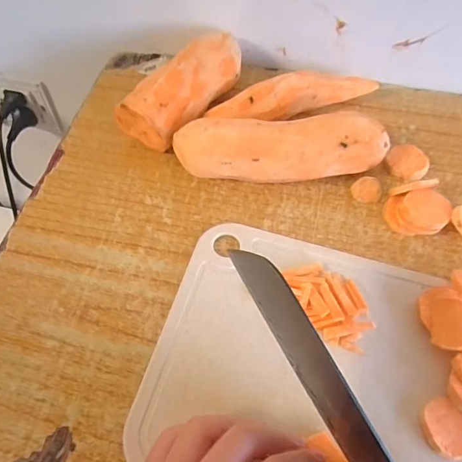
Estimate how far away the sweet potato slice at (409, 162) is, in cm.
32.4
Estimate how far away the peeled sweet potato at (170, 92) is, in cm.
33.3
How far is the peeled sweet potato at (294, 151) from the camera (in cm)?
30.9
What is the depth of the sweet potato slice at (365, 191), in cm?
31.4
